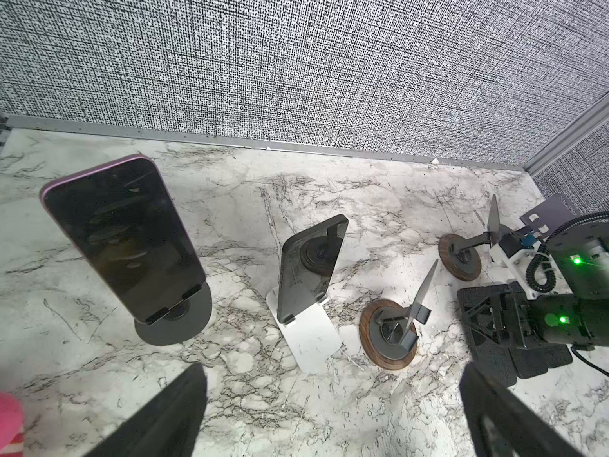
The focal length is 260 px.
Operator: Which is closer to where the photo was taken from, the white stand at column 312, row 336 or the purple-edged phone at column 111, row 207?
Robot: the purple-edged phone
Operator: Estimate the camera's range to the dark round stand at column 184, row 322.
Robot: 31.9 centimeters
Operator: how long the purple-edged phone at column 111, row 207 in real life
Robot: 14.5 centimeters
